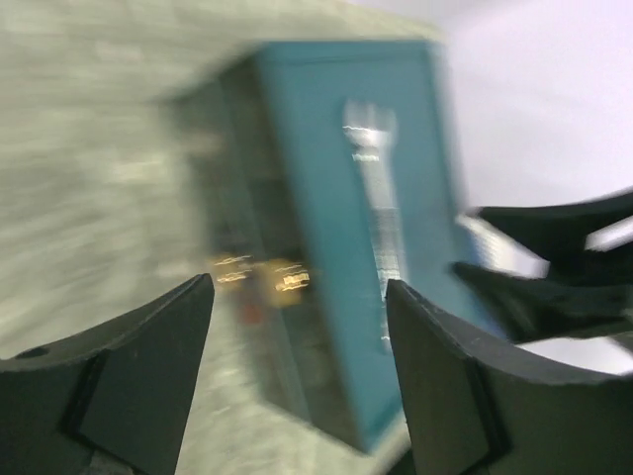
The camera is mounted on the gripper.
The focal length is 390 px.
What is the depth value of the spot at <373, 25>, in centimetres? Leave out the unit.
58.7
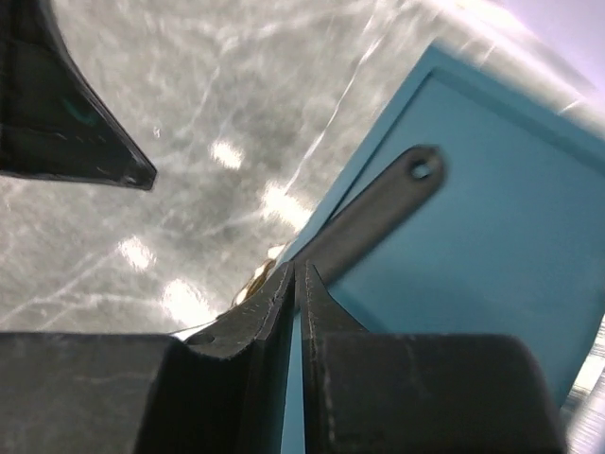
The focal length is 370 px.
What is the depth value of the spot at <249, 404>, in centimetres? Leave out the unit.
7.4
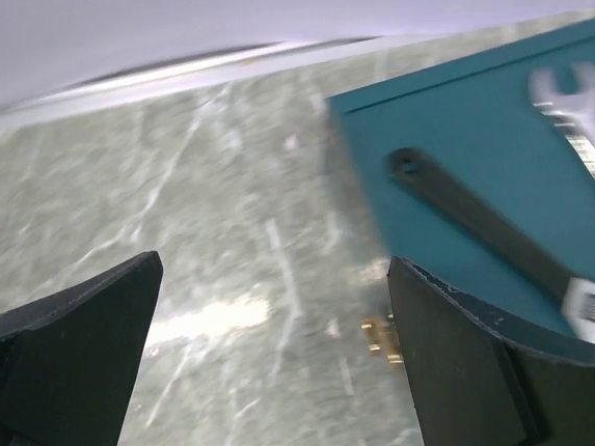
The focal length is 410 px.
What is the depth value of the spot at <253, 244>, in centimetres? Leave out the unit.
41.5
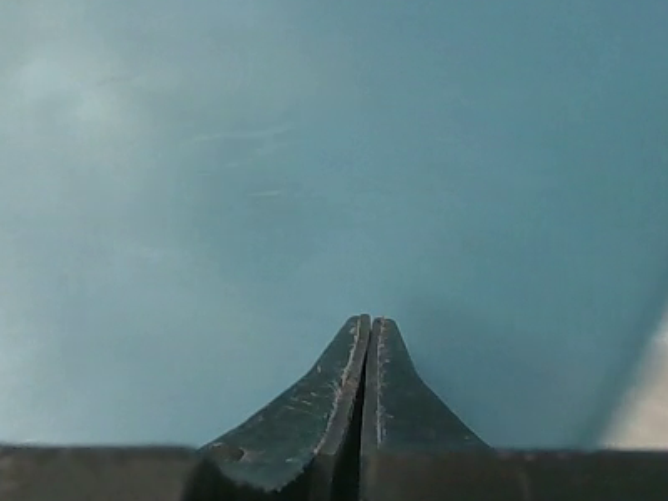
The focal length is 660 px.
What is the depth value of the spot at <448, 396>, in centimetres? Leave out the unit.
17.9
